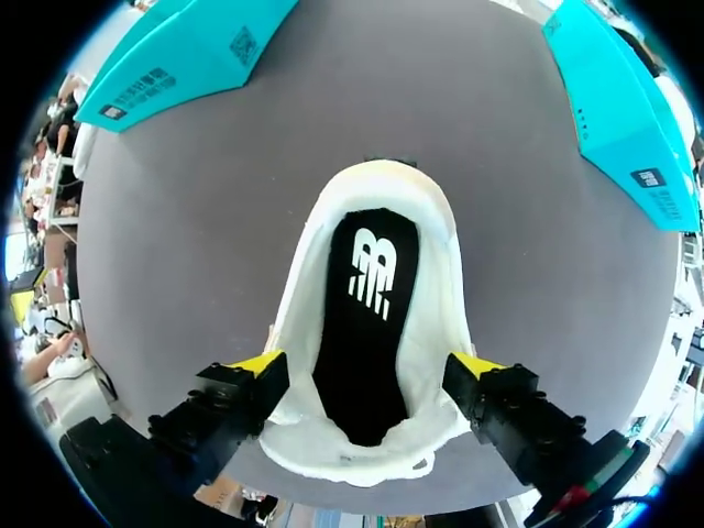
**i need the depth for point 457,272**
10.5 cm

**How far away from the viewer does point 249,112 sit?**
17.7 cm

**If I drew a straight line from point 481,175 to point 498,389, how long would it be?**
18.2 cm

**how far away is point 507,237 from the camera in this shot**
18.5 cm

